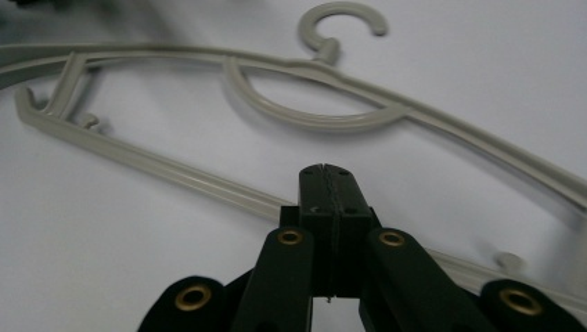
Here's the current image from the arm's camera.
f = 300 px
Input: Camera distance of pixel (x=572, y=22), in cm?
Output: 21.8cm
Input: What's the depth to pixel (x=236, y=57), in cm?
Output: 21.7cm
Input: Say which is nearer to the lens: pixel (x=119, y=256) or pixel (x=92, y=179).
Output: Pixel (x=119, y=256)
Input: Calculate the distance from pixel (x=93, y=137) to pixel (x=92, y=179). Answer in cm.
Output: 2.8cm
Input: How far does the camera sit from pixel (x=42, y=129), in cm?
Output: 19.4cm
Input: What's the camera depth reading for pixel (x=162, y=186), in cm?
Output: 17.1cm
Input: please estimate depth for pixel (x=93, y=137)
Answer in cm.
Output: 18.7cm
